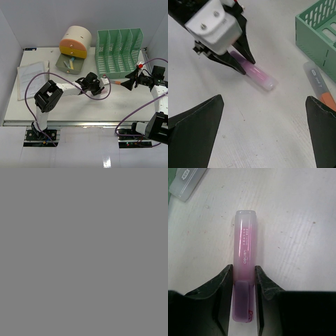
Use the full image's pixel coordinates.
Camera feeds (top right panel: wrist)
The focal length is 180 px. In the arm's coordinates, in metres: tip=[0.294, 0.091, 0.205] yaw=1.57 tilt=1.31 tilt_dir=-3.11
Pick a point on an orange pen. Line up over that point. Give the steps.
Orange pen: at (321, 88)
Going straight down, the gripper lands at: (278, 132)
Gap right in the picture ≈ 0.080 m
Gap up in the picture ≈ 0.076 m
Picture right, in the arm's axes = (cos(yaw), sin(yaw)) = (cos(1.57), sin(1.57)) = (0.001, 1.000)
Picture up, in the arm's axes = (-sin(yaw), cos(yaw)) = (-1.000, 0.001)
Move = gap right × picture right + gap up × picture up = 0.080 × (0.001, 1.000) + 0.076 × (-1.000, 0.001) = (-0.076, 0.080) m
Target = tip + move = (0.294, 0.091) + (-0.076, 0.080) = (0.218, 0.171) m
Length of the move = √((-0.076)² + 0.080²) = 0.110 m
Lined up to begin with (within 0.02 m)? 0.110 ≥ 0.02, so no
